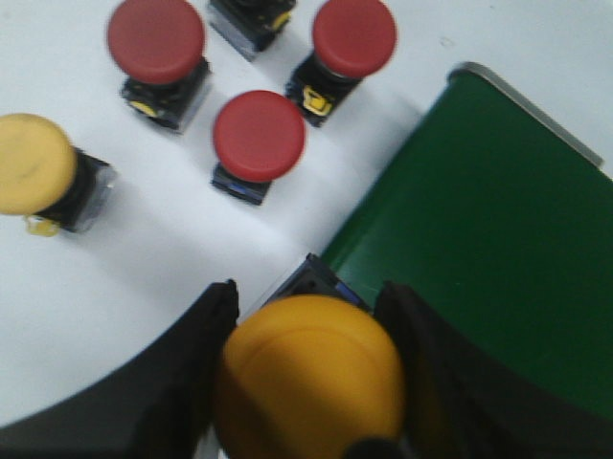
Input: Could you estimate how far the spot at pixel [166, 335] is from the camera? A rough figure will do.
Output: ~9 cm
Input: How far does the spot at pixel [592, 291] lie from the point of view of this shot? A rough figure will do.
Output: ~21 cm
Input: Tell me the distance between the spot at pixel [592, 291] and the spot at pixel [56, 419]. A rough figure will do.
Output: ~22 cm
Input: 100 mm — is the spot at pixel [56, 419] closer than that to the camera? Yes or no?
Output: yes
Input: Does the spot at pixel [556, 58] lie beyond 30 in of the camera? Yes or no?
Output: no
